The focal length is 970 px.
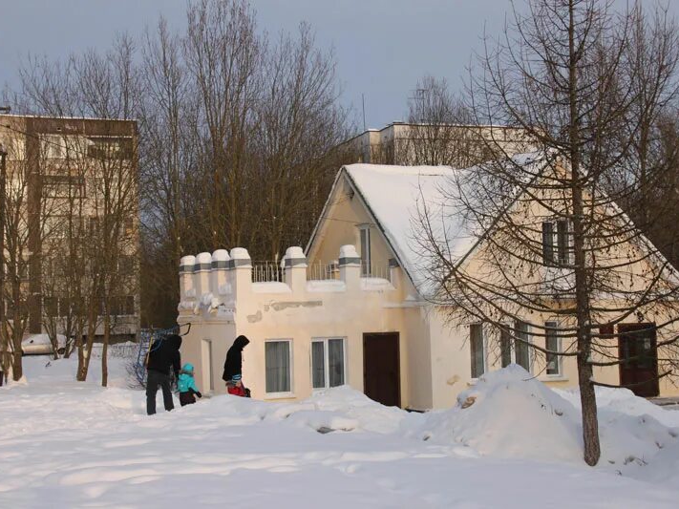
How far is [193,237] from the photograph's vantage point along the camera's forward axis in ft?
132

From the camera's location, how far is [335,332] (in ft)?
84.0

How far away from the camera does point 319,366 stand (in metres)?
25.6

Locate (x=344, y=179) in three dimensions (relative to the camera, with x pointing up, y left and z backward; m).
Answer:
(2.38, -0.15, -30.49)

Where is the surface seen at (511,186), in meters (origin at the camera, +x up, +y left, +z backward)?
(0.94, -2.39, -13.38)

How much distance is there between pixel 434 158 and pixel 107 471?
137ft

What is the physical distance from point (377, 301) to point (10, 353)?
576 inches

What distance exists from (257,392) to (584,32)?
47.0 ft

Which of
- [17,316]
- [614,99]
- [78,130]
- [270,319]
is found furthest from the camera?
[78,130]

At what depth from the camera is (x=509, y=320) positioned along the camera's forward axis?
22.3 m

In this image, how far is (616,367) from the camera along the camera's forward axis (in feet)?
88.2

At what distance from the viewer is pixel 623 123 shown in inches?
509

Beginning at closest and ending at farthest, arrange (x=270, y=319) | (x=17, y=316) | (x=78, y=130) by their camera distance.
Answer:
(x=270, y=319) < (x=17, y=316) < (x=78, y=130)

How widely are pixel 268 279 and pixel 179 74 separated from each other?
12837 millimetres

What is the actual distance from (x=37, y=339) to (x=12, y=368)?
2210 centimetres

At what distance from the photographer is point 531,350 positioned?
26.1 m

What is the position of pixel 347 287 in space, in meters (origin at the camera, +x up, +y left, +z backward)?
(-0.89, -0.20, -25.86)

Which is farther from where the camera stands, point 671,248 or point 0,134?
point 0,134

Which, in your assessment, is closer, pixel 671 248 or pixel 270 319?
pixel 671 248

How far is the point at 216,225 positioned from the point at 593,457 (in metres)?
28.2

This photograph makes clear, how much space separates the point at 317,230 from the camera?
32.7 metres

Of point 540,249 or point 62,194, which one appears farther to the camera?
point 62,194

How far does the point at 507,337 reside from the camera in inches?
541
